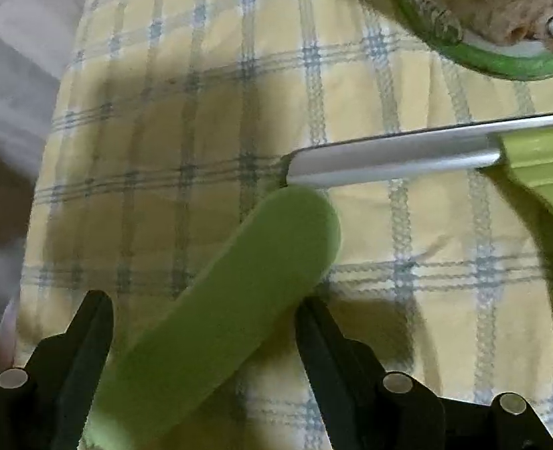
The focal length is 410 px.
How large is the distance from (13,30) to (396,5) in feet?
0.739

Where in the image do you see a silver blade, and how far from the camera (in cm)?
[413,155], 14.0 cm

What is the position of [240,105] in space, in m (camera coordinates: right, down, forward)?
(-0.015, -0.051, 0.172)

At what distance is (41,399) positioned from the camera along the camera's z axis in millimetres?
69

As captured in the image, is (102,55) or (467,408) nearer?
(467,408)

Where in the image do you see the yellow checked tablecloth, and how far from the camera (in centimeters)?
(186, 98), 18.4 centimeters

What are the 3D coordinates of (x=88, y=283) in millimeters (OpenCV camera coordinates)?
(-88, 29, 179)

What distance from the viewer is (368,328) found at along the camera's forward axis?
134mm

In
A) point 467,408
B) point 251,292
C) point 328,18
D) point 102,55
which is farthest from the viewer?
point 102,55

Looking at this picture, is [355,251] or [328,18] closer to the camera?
[355,251]

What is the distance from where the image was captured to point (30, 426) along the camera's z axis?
0.210ft

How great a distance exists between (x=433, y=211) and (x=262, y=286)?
68 mm

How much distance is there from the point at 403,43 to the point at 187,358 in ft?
0.469

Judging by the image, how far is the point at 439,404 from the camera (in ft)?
0.255

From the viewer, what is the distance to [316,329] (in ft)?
0.343

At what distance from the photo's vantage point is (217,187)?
167 millimetres

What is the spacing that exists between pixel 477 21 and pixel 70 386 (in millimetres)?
158

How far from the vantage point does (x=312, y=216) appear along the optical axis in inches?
4.28

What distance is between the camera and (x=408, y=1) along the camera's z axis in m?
0.141
